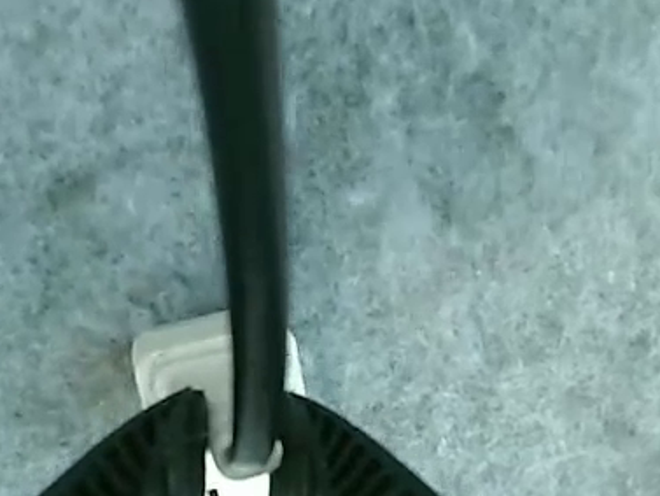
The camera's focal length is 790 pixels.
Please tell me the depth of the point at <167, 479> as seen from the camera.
108 millimeters
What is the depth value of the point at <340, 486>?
103 millimeters
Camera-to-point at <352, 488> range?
103 millimeters
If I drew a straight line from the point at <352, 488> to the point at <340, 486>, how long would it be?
2 millimeters
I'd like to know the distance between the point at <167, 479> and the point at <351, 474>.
25 millimeters
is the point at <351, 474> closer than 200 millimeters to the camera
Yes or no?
yes
